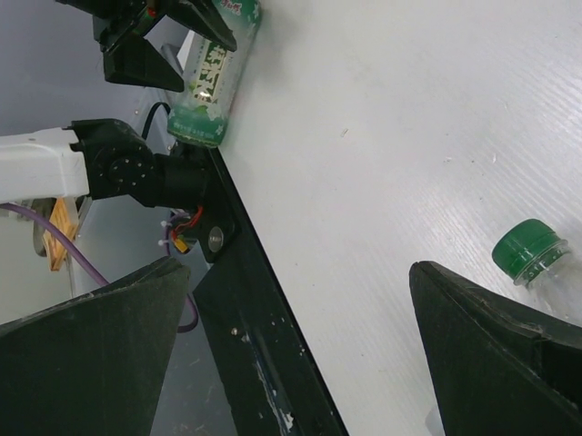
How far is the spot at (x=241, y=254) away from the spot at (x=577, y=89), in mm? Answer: 328
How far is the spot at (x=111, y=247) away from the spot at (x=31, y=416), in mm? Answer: 734
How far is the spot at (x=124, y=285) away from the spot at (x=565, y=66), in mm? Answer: 260
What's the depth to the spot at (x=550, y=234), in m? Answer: 0.19
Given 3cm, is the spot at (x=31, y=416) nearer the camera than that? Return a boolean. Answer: False
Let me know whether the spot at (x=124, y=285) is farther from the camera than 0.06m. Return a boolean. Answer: True
